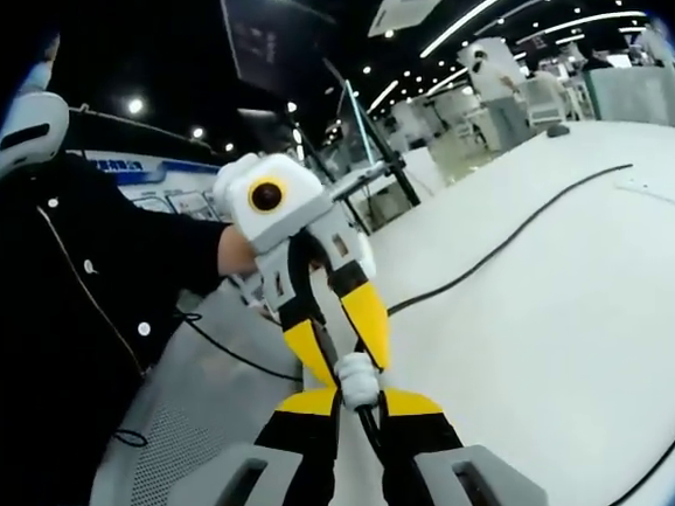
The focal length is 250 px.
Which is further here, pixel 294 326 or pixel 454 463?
pixel 294 326

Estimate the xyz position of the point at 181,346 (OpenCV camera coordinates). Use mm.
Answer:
(-193, 110, 244)

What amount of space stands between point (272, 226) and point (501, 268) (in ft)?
0.858

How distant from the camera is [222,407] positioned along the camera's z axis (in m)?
0.207

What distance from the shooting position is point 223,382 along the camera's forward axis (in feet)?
0.776

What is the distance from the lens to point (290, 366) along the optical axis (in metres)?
0.331

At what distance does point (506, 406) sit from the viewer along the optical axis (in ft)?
0.406

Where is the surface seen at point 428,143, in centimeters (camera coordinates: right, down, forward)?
(192.6, -241.6, 474.9)

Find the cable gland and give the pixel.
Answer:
(357, 380)

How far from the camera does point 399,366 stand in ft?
0.746

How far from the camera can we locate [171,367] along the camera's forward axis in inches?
8.35

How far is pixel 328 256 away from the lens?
0.171 meters

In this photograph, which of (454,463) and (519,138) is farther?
(519,138)

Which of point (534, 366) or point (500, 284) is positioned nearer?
point (534, 366)

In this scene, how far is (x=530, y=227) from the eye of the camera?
27.4 centimetres

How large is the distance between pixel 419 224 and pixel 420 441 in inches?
19.64

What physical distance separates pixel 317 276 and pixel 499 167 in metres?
0.571

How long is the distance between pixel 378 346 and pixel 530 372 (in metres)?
0.130
